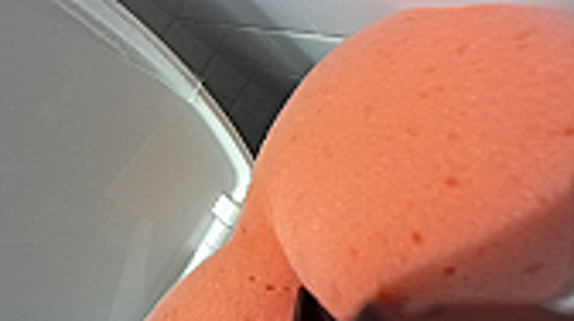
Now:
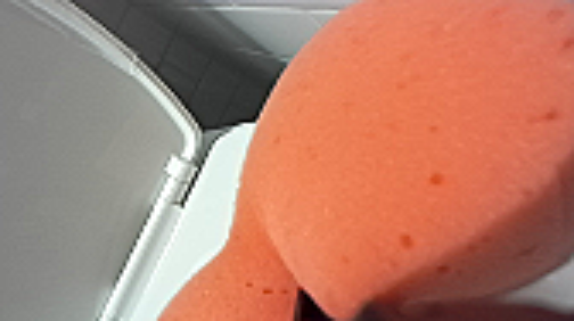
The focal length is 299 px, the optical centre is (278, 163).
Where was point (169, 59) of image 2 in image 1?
[207, 79]
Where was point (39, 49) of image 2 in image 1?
[94, 70]
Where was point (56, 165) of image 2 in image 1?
[94, 201]
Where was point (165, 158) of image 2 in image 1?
[214, 198]
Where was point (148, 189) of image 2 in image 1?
[190, 229]
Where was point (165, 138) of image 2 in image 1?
[217, 175]
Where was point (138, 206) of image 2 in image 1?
[175, 248]
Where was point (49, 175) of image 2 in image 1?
[85, 212]
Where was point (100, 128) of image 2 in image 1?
[148, 161]
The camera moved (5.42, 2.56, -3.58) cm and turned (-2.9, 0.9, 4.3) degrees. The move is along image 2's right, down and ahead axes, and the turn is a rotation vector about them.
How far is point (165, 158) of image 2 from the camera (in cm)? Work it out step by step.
Same point in image 1: (214, 198)
Lens distortion: small
Corrected for the turn = (214, 198) rotated by (2.9, -0.9, -4.3) degrees = (212, 188)
Disparity in x = 212 - 165 = 47 px
Pixels from centre = 212 - 278 = -66 px
Depth = (focal length * move right - pixels from centre * move ahead) / disparity = (299 * 5.42 - (-66) * (-3.58)) / 47 = (1620.58 - 236.28) / 47 = 1384.3 / 47 = 29.5 cm
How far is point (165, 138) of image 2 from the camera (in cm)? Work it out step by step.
Same point in image 1: (217, 175)
Lens distortion: small
Corrected for the turn = (217, 175) rotated by (2.9, -0.9, -4.3) degrees = (213, 165)
Disparity in x = 213 - 165 = 48 px
Pixels from centre = 213 - 278 = -65 px
Depth = (focal length * move right - pixels from centre * move ahead) / disparity = (299 * 5.42 - (-65) * (-3.58)) / 48 = (1620.58 - 232.7) / 48 = 1387.88 / 48 = 28.9 cm
